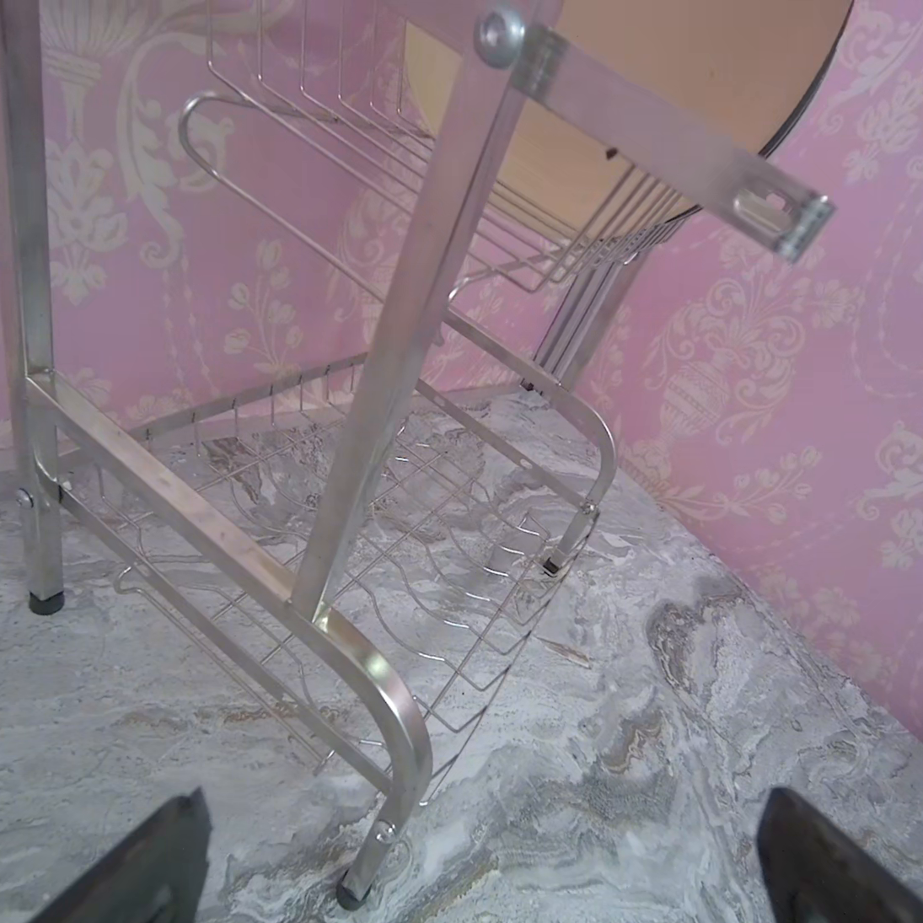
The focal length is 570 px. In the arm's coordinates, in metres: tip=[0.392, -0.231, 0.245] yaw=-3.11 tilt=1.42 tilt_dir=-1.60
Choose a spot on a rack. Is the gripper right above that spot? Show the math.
Rack: pixel (398, 367)
Spot straight below the gripper: below the image
Error right in the image: about -0.032 m
Error up in the image: about 0.097 m
Image right, in the arm's axes = (cos(yaw), sin(yaw)) = (cos(-3.11), sin(-3.11)) = (-1.000, -0.032)
Image up, in the arm's axes = (-sin(yaw), cos(yaw)) = (0.032, -1.000)
Move = error right * image right + error up * image up = -0.032 * (-1.000, -0.032) + 0.097 * (0.032, -1.000) = (0.035, -0.096) m
New position = tip + move = (0.392, -0.231) + (0.035, -0.096) = (0.427, -0.327) m
Distance to move = sqrt(0.035^2 + (-0.096)^2) = 0.102 m
Lined up (within 0.02 m)? 0.102 >= 0.02, so no
